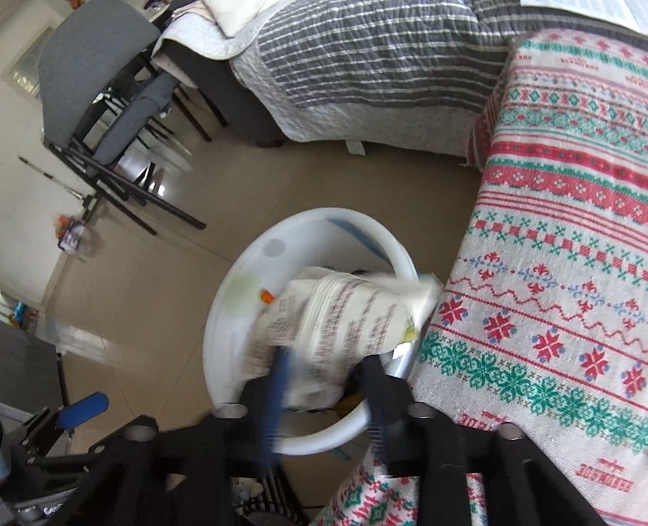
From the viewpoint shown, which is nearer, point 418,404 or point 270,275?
point 418,404

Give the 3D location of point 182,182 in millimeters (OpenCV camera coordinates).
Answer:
(-682, -412, 1166)

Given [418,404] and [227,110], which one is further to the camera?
[227,110]

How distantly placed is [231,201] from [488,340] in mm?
861

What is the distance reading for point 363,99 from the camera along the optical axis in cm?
41.4

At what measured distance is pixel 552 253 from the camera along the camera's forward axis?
10.8cm

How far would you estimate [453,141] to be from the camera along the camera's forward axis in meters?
0.40

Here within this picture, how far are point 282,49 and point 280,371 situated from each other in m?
0.53

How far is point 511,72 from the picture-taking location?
0.542ft

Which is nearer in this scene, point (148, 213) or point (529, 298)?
point (529, 298)

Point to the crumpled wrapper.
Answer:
[339,320]

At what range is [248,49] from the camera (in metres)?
0.43

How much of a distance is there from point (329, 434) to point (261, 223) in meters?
0.65

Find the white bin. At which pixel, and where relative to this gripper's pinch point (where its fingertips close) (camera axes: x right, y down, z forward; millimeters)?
(230, 323), offset (-89, 17, 120)

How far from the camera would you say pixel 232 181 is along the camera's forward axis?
906 mm

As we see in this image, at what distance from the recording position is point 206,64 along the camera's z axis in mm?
484

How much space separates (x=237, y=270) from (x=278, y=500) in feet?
1.39

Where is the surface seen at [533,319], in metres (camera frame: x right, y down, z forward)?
(0.101, 0.025, 0.103)

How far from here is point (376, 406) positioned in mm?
77

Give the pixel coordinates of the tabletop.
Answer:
[567,283]
